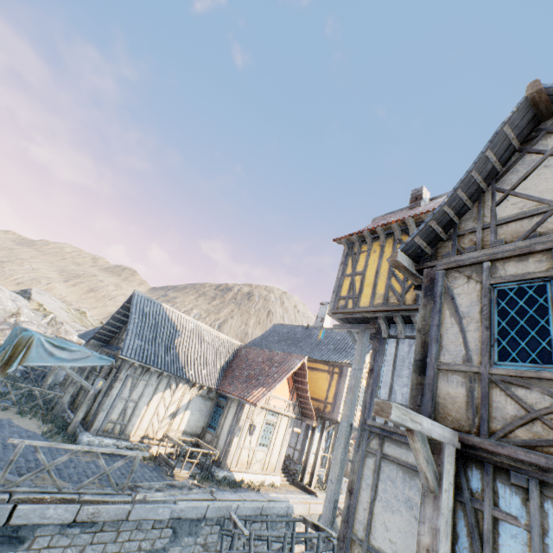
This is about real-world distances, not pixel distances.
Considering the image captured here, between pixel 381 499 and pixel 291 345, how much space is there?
14654 mm

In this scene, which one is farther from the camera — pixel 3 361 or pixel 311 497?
pixel 311 497

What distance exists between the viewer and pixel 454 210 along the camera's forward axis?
545cm

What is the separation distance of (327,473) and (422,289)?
56.6ft

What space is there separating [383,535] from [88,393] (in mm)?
11315

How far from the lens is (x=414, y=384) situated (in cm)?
470

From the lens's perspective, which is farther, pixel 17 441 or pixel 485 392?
pixel 17 441

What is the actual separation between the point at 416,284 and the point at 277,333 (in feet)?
59.5

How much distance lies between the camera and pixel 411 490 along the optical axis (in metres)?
5.93

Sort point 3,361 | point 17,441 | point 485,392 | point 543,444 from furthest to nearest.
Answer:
point 3,361 > point 17,441 > point 485,392 > point 543,444

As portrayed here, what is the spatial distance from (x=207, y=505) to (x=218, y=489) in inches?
72.6

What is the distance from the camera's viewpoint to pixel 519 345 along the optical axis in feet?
12.5

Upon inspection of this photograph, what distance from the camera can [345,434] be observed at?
786cm

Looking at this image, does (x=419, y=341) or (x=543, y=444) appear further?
(x=419, y=341)

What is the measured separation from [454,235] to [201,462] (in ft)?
43.4

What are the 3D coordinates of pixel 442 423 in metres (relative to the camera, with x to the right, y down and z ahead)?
(2.46, 2.18, 4.09)

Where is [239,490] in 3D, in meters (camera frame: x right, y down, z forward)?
(-1.57, 9.12, 11.79)

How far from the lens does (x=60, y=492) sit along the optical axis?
22.1 ft

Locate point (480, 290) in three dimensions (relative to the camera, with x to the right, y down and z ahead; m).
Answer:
(3.37, 0.24, 4.57)

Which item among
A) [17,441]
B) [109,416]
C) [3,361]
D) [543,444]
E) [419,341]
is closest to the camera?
[543,444]

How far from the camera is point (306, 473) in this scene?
15914 millimetres

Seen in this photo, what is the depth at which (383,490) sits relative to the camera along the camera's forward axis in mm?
6324

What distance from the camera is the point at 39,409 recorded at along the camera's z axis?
41.0ft
